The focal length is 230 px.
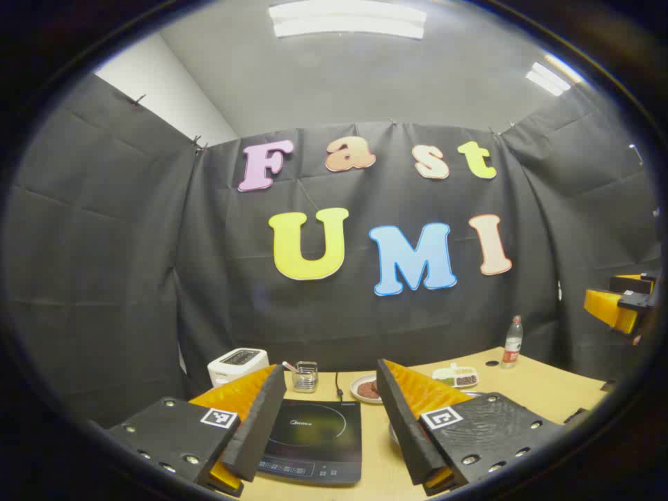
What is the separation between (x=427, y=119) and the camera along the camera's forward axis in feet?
6.67

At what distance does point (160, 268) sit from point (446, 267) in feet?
4.31

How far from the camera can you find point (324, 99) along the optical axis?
6.329ft

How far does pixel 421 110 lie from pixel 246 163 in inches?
83.67

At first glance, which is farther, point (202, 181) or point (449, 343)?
point (202, 181)

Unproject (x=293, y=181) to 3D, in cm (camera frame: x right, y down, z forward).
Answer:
(-19.7, -38.6, 104.1)

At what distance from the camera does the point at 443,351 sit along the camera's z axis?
0.81m

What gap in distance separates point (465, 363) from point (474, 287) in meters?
0.40

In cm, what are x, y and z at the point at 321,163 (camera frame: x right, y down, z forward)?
(-6.5, -50.9, 106.2)

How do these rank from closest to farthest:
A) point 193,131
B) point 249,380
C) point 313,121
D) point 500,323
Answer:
point 249,380 → point 500,323 → point 193,131 → point 313,121

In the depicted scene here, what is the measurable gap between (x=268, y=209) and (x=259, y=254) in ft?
0.81

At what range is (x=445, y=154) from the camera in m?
1.04

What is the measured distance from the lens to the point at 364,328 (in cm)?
87.9

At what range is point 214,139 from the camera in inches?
72.95

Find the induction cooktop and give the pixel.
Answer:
(314,438)

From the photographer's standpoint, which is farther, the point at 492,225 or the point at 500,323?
the point at 492,225

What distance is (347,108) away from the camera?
204.1 cm

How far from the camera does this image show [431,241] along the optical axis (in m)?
0.94
